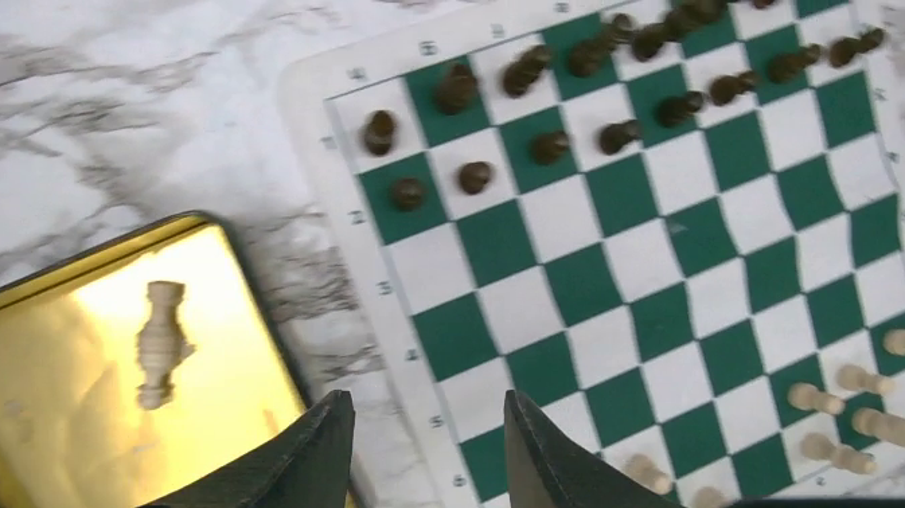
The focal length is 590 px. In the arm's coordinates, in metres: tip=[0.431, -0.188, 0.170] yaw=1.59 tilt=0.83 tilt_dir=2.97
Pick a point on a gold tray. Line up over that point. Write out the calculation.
Gold tray: at (12, 366)
Spot straight below the gripper: (378, 348)
Error right in the picture: about -0.165 m
Error up in the picture: about -0.005 m
Picture right, in the arm's axes = (cos(yaw), sin(yaw)) = (cos(1.59), sin(1.59)) = (-0.019, 1.000)
Picture up, in the arm's axes = (-sin(yaw), cos(yaw)) = (-1.000, -0.019)
Move = error right * picture right + error up * picture up = -0.165 * (-0.019, 1.000) + (-0.005) * (-1.000, -0.019) = (0.008, -0.165) m
Goal = tip + move = (0.431, -0.188) + (0.008, -0.165) = (0.439, -0.353) m
Length of the move = sqrt(0.008^2 + (-0.165)^2) = 0.165 m
Lined up to begin with (within 0.02 m)? 0.165 >= 0.02, so no
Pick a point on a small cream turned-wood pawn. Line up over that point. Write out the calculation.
Small cream turned-wood pawn: at (847, 460)
Spot straight below the gripper: (378, 348)
Error right in the picture: about 0.258 m
Error up in the picture: about -0.067 m
Picture right, in the arm's axes = (cos(yaw), sin(yaw)) = (cos(1.59), sin(1.59)) = (-0.019, 1.000)
Picture up, in the arm's axes = (-sin(yaw), cos(yaw)) = (-1.000, -0.019)
Move = error right * picture right + error up * picture up = 0.258 * (-0.019, 1.000) + (-0.067) * (-1.000, -0.019) = (0.062, 0.259) m
Goal = tip + move = (0.431, -0.188) + (0.062, 0.259) = (0.493, 0.071) m
Length of the move = sqrt(0.062^2 + 0.259^2) = 0.266 m
Lined up to begin with (within 0.02 m)? 0.266 >= 0.02, so no
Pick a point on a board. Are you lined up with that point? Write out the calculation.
Board: at (662, 278)
Spot straight below the gripper: (378, 348)
Error right in the picture: about 0.156 m
Error up in the picture: about 0.035 m
Picture right, in the arm's axes = (cos(yaw), sin(yaw)) = (cos(1.59), sin(1.59)) = (-0.019, 1.000)
Picture up, in the arm's axes = (-sin(yaw), cos(yaw)) = (-1.000, -0.019)
Move = error right * picture right + error up * picture up = 0.156 * (-0.019, 1.000) + 0.035 * (-1.000, -0.019) = (-0.038, 0.155) m
Goal = tip + move = (0.431, -0.188) + (-0.038, 0.155) = (0.393, -0.033) m
Length of the move = sqrt((-0.038)^2 + 0.155^2) = 0.160 m
Lined up (within 0.02 m)? 0.160 >= 0.02, so no
